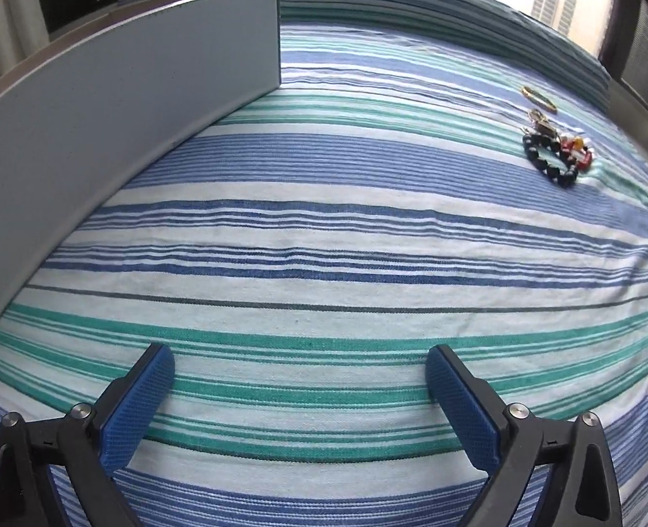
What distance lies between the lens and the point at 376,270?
0.13 metres

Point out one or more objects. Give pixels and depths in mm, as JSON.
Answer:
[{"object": "grey box wall", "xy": [109, 103], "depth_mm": 112}]

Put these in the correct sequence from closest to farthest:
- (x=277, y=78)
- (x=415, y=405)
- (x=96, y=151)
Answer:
(x=415, y=405), (x=96, y=151), (x=277, y=78)

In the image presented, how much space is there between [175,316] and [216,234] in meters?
0.04

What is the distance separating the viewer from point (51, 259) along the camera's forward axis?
12.0 cm

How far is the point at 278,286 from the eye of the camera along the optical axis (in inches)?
4.91

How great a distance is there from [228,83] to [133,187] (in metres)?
0.10

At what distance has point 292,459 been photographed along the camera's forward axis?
0.288 ft

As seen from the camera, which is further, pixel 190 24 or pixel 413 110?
pixel 413 110

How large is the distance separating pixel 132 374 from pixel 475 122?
29.9cm

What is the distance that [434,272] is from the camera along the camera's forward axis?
0.13 meters

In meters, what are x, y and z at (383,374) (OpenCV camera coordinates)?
(0.023, 0.042, 0.107)

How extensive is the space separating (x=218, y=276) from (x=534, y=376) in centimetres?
15.6

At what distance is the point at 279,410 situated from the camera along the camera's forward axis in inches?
3.83

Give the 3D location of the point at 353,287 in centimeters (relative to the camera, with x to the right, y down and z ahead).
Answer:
(1.3, 1.0, 12.7)

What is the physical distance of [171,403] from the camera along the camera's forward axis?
0.306 ft

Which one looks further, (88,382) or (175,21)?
(175,21)

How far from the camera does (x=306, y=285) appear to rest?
126mm
